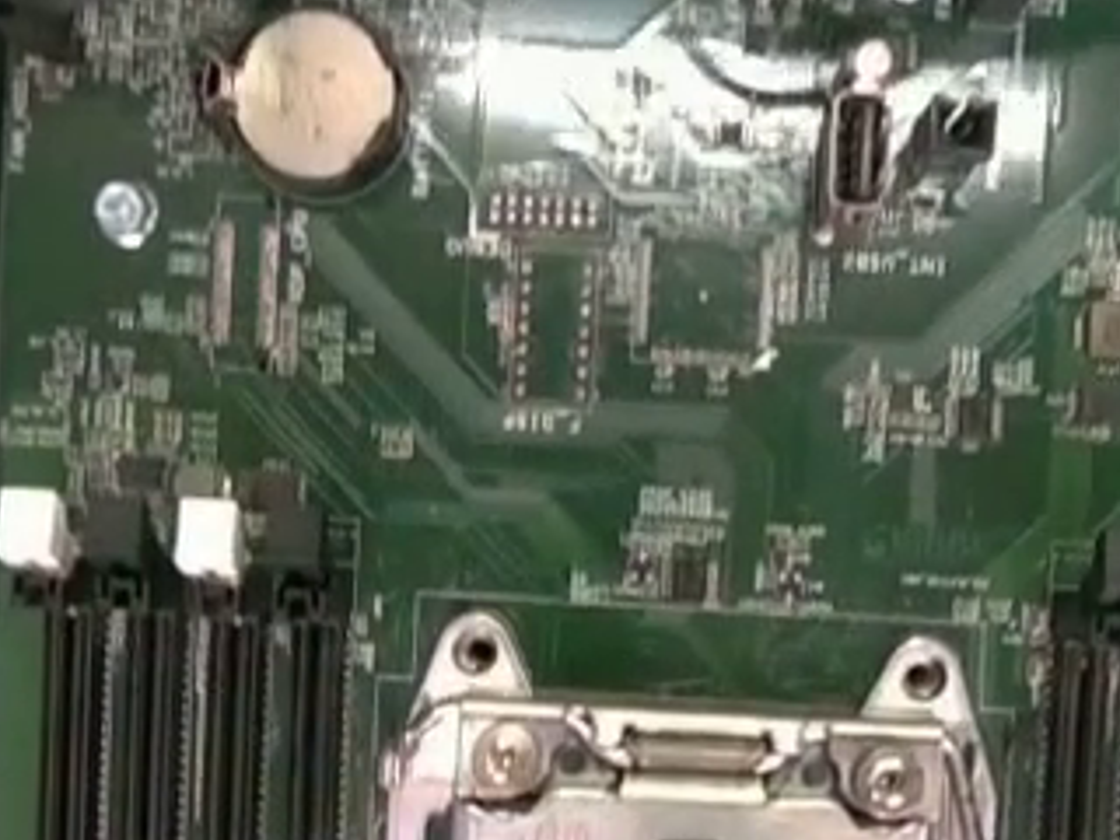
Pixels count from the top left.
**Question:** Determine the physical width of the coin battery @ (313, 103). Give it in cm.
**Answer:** 2.2 cm

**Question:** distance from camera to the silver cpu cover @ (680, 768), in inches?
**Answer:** 6.6 in

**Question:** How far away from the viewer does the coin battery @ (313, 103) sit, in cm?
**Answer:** 16.5 cm

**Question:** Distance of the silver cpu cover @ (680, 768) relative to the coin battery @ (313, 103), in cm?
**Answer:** 9.1 cm

